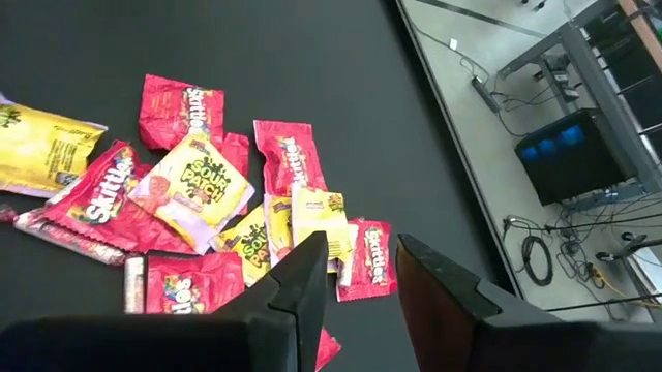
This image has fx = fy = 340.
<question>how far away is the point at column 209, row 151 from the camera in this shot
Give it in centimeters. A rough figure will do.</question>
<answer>Roughly 29 centimeters.</answer>
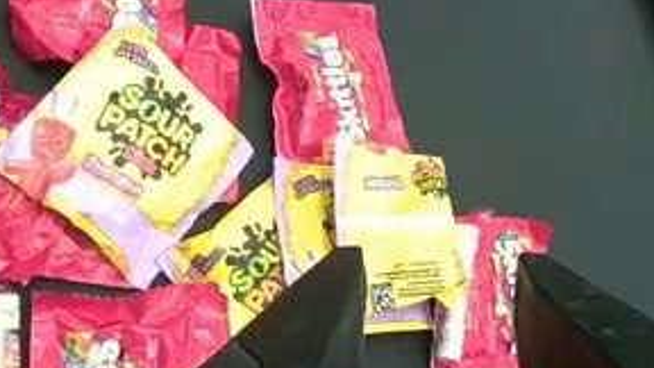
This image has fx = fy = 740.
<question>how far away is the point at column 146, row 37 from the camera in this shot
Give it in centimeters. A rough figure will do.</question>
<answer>Roughly 30 centimeters.</answer>
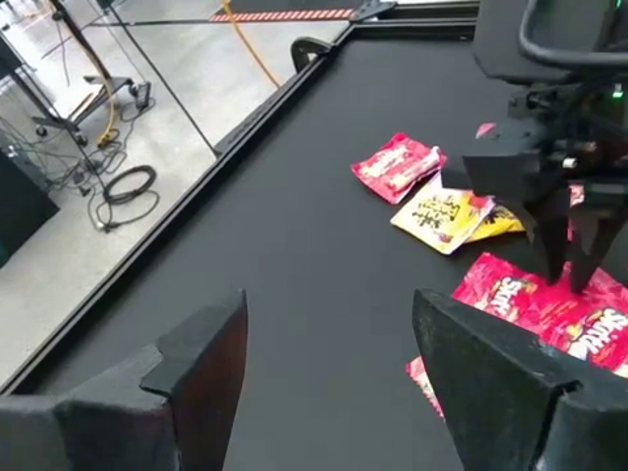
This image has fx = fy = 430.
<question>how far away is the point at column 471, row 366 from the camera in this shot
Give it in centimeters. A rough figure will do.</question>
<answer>Roughly 8 centimeters.</answer>
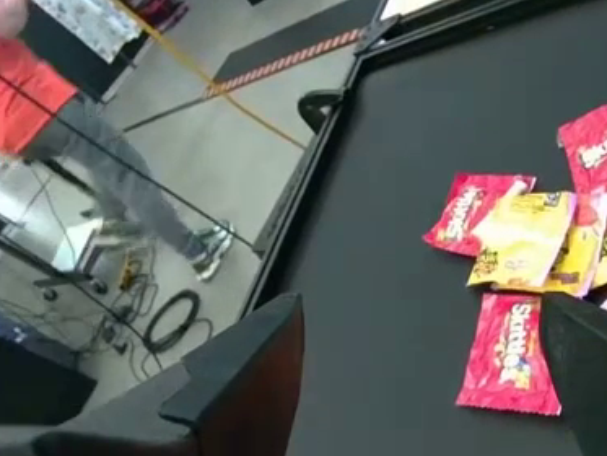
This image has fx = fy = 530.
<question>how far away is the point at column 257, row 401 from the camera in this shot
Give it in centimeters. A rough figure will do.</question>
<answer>Roughly 8 centimeters.</answer>
